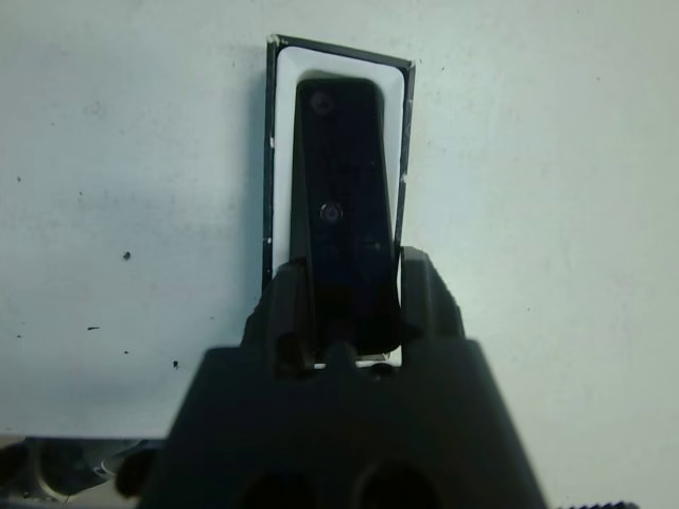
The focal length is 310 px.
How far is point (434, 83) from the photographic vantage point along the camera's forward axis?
0.13 m

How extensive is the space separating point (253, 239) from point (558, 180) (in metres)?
0.15

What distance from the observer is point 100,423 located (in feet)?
0.40

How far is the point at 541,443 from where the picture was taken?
0.18 meters

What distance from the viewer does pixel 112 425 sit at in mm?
122

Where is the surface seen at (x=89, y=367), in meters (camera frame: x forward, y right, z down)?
(0.116, -0.097, 0.036)

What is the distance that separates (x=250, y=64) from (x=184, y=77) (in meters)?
0.02

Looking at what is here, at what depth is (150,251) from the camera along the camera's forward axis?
0.378ft

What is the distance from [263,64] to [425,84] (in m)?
0.07

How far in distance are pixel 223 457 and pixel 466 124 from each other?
148mm

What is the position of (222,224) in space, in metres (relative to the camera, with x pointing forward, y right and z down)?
(0.120, -0.049, -0.018)

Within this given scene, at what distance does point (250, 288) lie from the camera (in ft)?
0.41

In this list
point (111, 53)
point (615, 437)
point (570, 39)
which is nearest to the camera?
point (111, 53)

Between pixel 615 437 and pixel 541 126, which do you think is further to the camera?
pixel 615 437

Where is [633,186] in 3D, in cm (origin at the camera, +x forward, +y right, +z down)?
(17.0, 15.6, -4.7)

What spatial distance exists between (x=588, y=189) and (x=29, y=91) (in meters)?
0.24

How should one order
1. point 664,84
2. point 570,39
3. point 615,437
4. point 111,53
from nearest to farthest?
point 111,53 < point 570,39 < point 664,84 < point 615,437

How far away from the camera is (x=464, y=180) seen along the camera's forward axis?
142 mm

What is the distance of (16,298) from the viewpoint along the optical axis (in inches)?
4.18

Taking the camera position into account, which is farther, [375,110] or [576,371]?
[576,371]

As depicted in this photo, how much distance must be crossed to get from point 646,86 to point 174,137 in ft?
0.76

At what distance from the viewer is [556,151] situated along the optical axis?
15.3cm

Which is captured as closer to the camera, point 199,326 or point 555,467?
point 199,326
